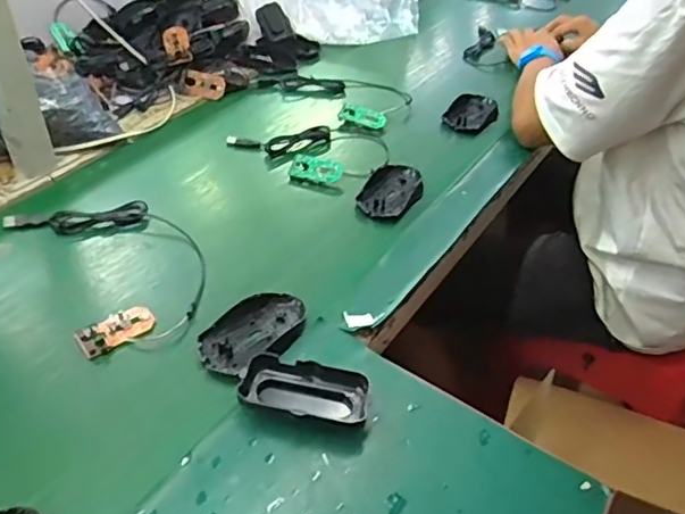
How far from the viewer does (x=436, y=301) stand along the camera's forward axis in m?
1.16

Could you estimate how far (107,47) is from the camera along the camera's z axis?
101.7cm

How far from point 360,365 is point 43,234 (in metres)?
0.40

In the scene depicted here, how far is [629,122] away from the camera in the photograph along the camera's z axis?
0.76 meters

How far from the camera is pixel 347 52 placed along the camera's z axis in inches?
46.86

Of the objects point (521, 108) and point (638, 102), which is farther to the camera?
point (521, 108)

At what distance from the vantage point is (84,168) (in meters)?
0.85

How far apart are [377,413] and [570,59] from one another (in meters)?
0.53

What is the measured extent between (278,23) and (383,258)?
59.2 cm

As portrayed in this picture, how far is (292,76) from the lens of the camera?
1.02m

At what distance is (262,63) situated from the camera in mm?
1073

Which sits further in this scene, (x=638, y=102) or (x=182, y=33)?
(x=182, y=33)

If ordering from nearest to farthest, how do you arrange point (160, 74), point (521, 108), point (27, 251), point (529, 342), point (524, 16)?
point (27, 251), point (521, 108), point (160, 74), point (529, 342), point (524, 16)

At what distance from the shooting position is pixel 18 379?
72.2 cm

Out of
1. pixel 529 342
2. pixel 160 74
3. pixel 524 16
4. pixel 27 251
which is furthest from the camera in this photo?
pixel 524 16

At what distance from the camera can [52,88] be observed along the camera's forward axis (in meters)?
0.82

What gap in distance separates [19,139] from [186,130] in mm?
245

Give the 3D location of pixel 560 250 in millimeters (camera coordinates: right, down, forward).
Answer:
(322, -10, 927)

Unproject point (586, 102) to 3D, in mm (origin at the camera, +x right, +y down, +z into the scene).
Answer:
(305, -192, 773)

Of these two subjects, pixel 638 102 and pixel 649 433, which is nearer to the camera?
pixel 638 102

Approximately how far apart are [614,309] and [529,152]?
25.6 cm

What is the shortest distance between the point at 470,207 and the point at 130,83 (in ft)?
1.81

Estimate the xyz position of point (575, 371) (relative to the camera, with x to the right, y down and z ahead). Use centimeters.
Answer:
(40.5, 19.8, 110.1)
